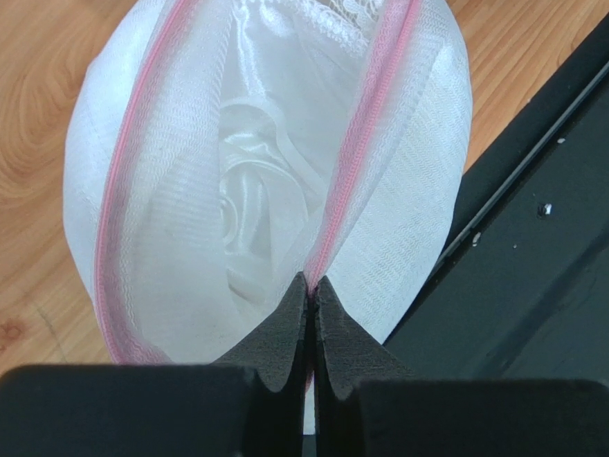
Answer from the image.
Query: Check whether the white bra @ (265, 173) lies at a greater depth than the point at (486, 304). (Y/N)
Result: N.
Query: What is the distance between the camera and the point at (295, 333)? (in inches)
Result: Estimated at 3.7 inches.
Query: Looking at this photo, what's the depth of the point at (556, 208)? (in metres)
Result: Looks like 0.242 metres.
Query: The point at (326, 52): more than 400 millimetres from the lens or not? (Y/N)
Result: N.
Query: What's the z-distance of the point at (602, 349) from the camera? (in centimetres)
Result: Around 24.7 centimetres.
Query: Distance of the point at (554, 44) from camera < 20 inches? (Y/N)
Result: Y.
